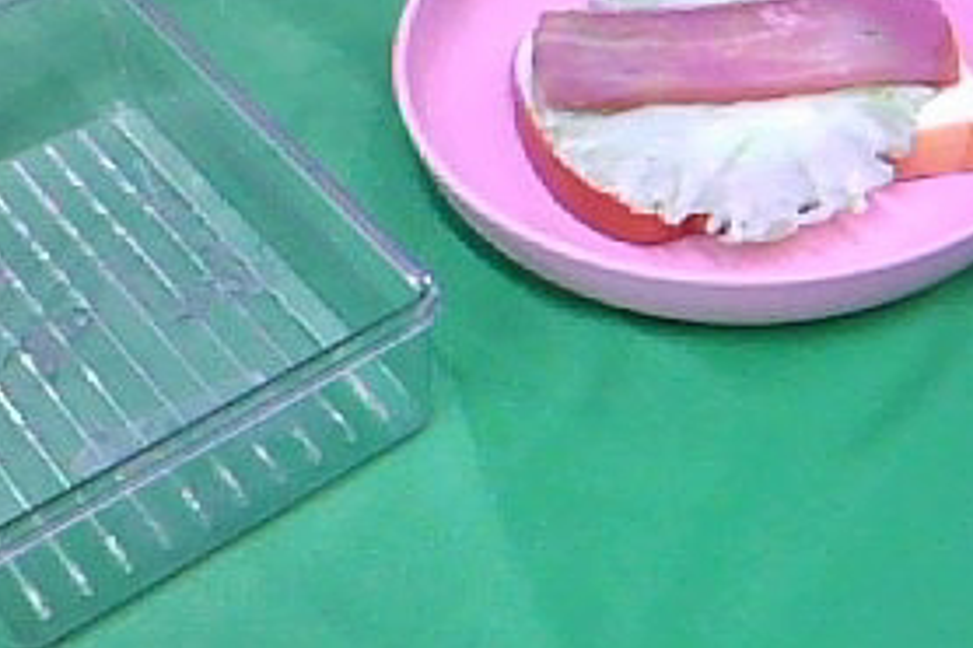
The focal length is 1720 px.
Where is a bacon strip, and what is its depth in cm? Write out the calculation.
Position in the image: (855, 36)
Edges: (532, 64), (951, 33)
Apparent span = √((951 - 532)² + (64 - 33)²) = 420 px
True span ≈ 12.6 cm
Depth = focal length × true span / apparent span = 1720 × 12.6 / 420 = 51.6 cm
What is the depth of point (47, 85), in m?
0.53
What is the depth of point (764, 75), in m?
0.51
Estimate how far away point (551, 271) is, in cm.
47.8
